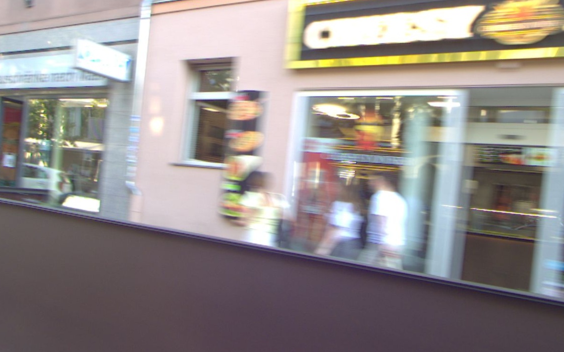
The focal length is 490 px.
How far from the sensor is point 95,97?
9.72 m

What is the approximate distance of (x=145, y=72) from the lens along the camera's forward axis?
916 centimetres

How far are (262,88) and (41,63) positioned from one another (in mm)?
5603

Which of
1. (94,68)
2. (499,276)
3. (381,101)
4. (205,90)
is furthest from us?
(205,90)

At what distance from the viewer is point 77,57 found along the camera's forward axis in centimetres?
837

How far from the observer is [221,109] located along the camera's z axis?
960 centimetres

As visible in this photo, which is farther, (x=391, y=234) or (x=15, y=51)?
(x=15, y=51)

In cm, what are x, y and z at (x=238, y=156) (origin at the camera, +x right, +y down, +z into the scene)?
(-68, -28, 782)

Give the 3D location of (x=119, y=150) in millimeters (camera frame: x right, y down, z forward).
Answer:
(-3055, -452, 9294)

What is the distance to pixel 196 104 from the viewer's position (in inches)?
356

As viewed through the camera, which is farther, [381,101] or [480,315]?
[381,101]

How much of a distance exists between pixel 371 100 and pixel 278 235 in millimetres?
2923

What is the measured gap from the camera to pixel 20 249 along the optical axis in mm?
3469

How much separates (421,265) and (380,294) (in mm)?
651

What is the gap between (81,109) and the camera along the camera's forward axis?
1332cm

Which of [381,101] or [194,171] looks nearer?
[381,101]

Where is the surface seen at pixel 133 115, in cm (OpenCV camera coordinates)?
(-270, -105, 901)

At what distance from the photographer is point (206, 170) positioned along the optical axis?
822 centimetres

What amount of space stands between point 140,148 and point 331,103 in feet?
11.9

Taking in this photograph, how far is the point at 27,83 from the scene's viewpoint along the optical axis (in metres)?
10.7

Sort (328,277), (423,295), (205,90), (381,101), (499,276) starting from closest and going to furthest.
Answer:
1. (328,277)
2. (423,295)
3. (381,101)
4. (499,276)
5. (205,90)

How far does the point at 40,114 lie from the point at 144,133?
2770 centimetres

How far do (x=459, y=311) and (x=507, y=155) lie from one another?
12.1 ft
